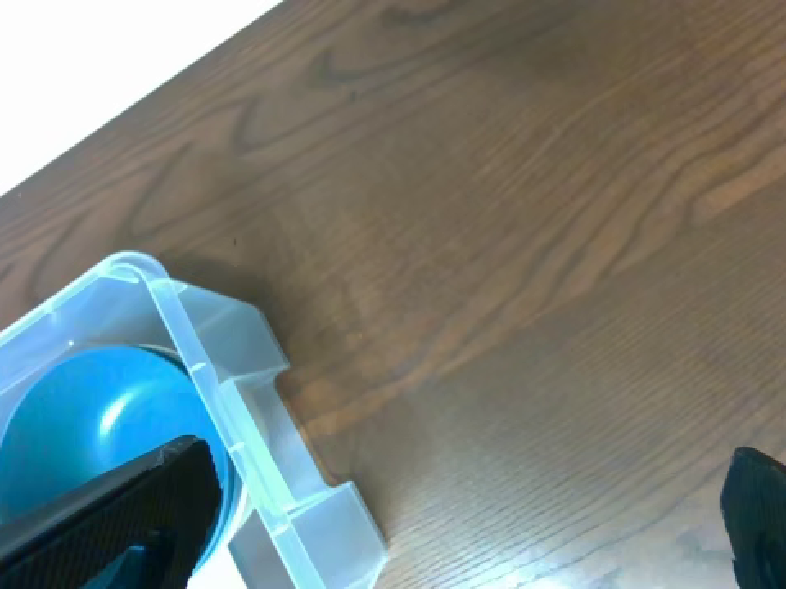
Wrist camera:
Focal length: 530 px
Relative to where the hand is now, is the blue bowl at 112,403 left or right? left
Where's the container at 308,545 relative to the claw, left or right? left
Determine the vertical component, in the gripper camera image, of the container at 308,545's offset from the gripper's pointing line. down: 186 millimetres
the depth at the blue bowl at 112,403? approximately 383 millimetres
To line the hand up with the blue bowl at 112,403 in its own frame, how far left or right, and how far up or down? left: 256 millimetres and down: 161 millimetres
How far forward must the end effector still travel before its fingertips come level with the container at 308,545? approximately 142 millimetres
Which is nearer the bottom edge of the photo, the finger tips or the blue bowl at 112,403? the finger tips
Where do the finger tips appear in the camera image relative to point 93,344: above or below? below
